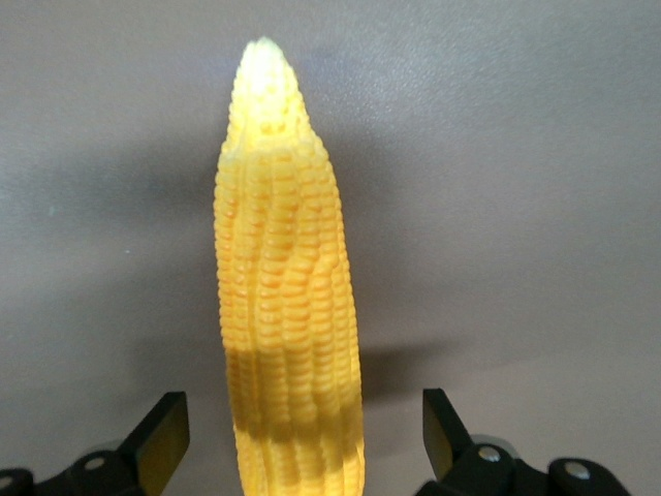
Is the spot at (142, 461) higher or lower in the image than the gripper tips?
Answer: Lower.
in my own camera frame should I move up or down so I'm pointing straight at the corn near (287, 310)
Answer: Up.
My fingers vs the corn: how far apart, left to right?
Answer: Left by 0.3 cm.
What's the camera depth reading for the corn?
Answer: 12.1 cm.
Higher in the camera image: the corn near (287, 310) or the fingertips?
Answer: The corn near (287, 310).
